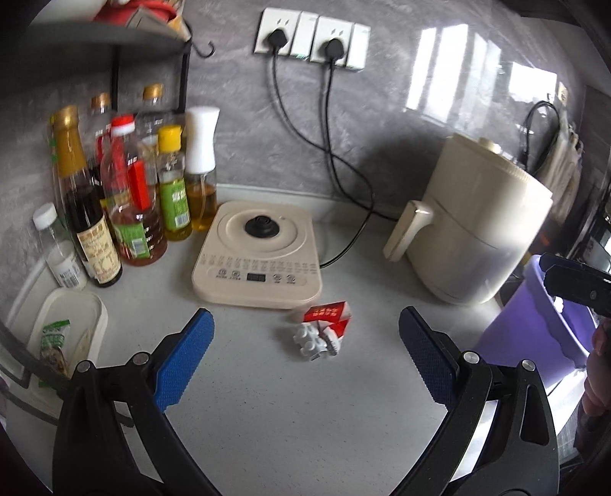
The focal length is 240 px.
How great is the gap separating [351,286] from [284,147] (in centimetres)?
25.9

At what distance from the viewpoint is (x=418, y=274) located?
0.374 metres

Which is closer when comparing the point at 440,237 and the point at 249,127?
the point at 440,237

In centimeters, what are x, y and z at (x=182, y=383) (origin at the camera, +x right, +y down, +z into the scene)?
(-4.7, 5.3, 7.0)

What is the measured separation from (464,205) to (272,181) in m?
0.332

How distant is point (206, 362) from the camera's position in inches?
8.46

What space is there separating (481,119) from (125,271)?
726mm

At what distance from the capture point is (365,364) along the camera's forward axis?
24.6 centimetres

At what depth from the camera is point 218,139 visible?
365 mm

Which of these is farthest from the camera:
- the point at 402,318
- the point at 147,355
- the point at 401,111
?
the point at 401,111

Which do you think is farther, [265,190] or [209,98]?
[265,190]

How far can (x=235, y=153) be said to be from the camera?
38.5cm

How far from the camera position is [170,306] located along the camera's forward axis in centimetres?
25.7

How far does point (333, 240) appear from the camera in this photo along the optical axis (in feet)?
1.406

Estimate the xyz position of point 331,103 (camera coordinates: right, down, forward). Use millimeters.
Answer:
(44, -237, 342)

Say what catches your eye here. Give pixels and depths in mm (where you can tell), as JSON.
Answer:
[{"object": "white blister pack", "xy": [311, 339], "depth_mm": 242}, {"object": "crumpled red-and-white wrapper", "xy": [328, 312], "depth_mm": 269}, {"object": "cream air fryer", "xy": [469, 228], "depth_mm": 271}, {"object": "white tub", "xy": [95, 305]}]

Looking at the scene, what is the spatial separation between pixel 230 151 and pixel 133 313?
1.012ft

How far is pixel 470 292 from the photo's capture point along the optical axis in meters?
0.310
